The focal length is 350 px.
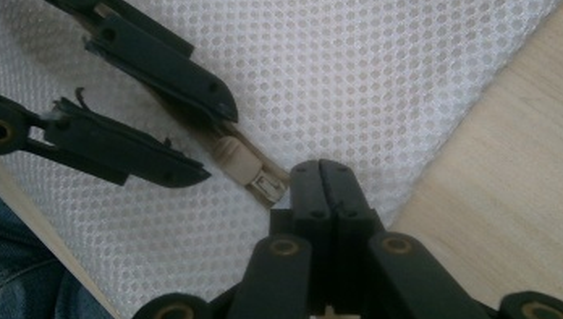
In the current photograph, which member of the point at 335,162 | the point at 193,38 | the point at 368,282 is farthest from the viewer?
the point at 193,38

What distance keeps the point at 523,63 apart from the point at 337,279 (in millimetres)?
88

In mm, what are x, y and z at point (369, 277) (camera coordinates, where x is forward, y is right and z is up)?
(64, 16, -22)

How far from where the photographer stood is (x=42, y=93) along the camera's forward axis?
140 mm

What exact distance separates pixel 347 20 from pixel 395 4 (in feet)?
0.053

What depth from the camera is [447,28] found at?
0.110 meters

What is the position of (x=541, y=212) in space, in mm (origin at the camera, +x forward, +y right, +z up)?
(102, 77, -16)

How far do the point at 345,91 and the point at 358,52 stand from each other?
14 mm

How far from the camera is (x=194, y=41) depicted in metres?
0.128

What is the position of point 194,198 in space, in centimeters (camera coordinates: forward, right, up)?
(12.0, -2.9, -1.3)

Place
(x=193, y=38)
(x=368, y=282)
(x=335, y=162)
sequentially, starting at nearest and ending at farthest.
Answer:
(x=368, y=282) < (x=335, y=162) < (x=193, y=38)

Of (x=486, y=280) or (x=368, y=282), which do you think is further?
(x=486, y=280)

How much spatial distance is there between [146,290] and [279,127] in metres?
0.072

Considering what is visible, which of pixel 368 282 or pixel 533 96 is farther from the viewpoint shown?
pixel 533 96

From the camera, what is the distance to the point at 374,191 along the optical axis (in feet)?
0.360

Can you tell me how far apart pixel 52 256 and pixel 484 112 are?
271mm

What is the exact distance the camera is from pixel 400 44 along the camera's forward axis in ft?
0.371

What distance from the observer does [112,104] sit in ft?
0.434

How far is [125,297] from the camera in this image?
0.397 feet

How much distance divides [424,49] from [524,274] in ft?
0.245

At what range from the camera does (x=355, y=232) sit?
0.067m

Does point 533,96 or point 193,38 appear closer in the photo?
point 533,96

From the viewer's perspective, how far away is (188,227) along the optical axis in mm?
120
